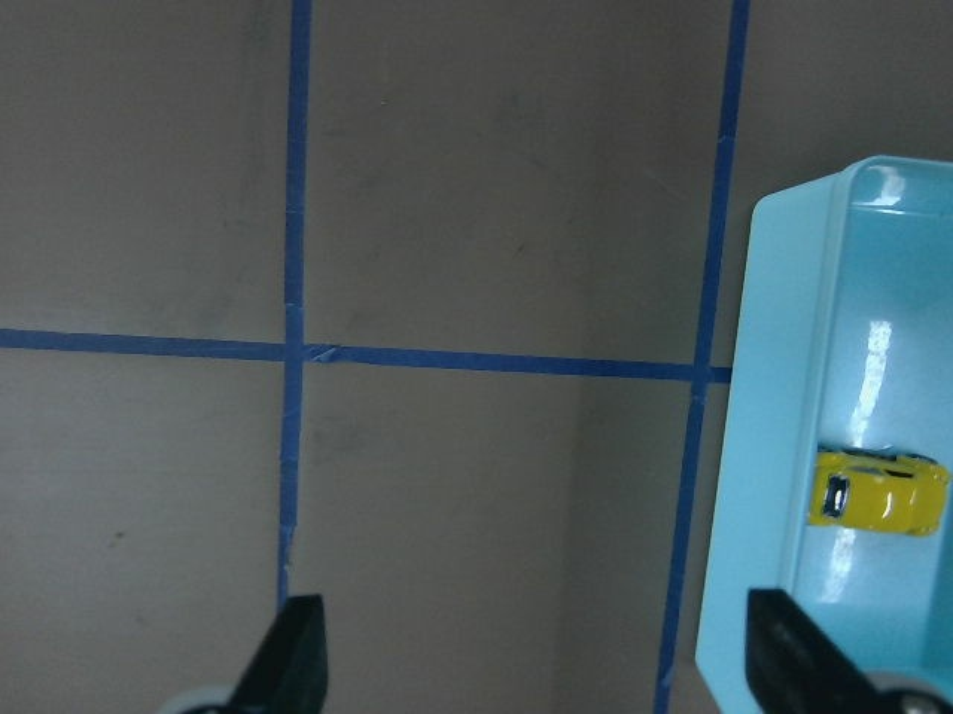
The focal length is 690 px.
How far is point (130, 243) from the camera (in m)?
0.367
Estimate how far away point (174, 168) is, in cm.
36.3
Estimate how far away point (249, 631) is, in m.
0.412
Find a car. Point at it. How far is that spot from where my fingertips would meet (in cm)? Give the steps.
Where the fingertips would meet: at (532, 610), depth ~ 16.0 cm
Car: at (865, 490), depth ~ 39.4 cm
Ahead = object depth - fingertip depth = 39.4 - 16.0 = 23.4 cm
Right of the fingertips ~ 20.8 cm
Down from the fingertips ~ 1.9 cm
Total distance = sqrt(ahead**2 + right**2 + down**2) = sqrt(23.4**2 + 20.8**2 + 1.9**2) = 31.4 cm
